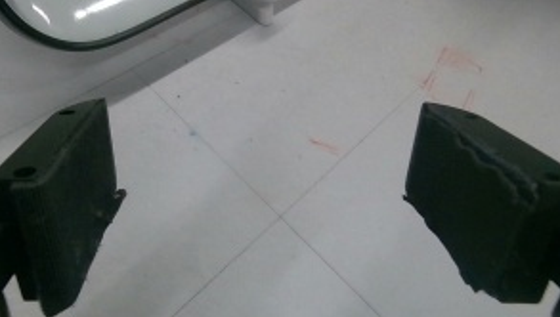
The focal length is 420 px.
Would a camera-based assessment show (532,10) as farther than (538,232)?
Yes

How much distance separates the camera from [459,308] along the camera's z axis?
16.5 centimetres

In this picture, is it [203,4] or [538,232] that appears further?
[203,4]

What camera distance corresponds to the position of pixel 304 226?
165 millimetres

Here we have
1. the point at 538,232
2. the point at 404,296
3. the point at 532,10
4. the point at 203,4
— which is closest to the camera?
the point at 538,232

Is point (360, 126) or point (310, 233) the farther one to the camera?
point (360, 126)

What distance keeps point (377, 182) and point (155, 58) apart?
4.52 inches

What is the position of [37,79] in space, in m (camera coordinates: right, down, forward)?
(-0.102, -0.034, 0.165)

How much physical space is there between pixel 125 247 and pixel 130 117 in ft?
0.185

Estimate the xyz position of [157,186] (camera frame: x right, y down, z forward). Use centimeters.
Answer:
(-4.7, 1.1, 15.6)

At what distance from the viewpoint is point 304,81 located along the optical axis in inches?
8.11

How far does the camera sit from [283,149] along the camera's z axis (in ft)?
0.595

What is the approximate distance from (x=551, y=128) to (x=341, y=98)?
0.396ft

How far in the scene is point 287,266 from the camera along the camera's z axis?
0.506 ft

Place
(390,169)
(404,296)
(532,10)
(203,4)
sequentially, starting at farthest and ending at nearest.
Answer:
(532,10) → (203,4) → (390,169) → (404,296)

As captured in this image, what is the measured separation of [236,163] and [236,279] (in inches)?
1.90

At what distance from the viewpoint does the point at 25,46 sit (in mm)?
172

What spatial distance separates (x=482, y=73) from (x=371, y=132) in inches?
3.64

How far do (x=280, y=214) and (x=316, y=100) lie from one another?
65 mm

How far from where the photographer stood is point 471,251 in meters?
0.091

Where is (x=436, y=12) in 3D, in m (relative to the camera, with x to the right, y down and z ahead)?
(0.095, -0.090, 0.267)

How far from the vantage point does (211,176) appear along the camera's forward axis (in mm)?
165

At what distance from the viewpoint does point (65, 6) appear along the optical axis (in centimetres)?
13.8
